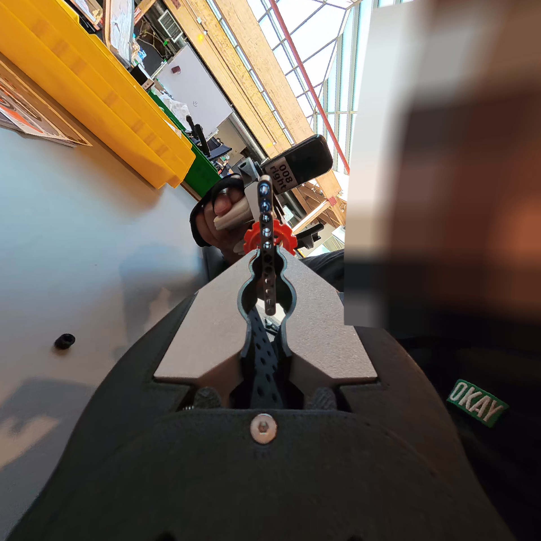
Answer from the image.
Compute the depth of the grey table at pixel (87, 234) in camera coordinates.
Approximately 20.1 centimetres
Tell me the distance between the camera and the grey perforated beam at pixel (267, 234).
Approximately 12.7 centimetres
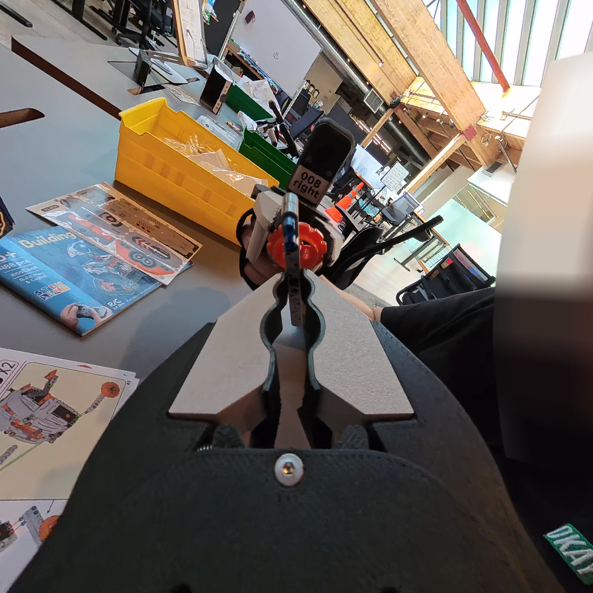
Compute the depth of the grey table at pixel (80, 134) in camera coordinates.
Approximately 42.6 centimetres
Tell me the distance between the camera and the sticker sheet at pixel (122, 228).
Approximately 35.0 centimetres
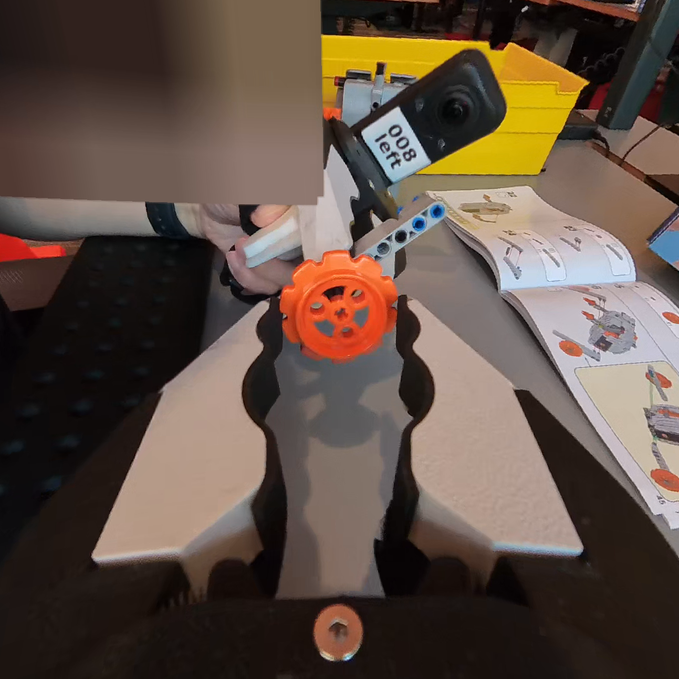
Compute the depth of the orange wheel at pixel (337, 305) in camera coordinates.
Approximately 13.3 centimetres
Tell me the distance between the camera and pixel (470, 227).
Approximately 38.4 centimetres
